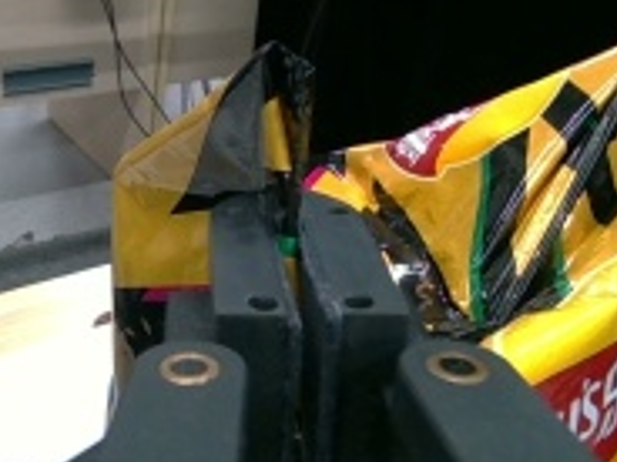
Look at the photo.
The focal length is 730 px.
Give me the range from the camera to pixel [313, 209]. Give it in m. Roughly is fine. 0.10 meters.
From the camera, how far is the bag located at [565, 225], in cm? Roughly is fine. 14 centimeters.
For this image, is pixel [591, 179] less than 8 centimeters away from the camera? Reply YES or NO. NO.
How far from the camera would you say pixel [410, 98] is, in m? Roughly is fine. 1.63 meters.
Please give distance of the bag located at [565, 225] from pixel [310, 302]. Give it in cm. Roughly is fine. 7 centimeters.
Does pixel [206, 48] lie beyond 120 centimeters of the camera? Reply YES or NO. YES.
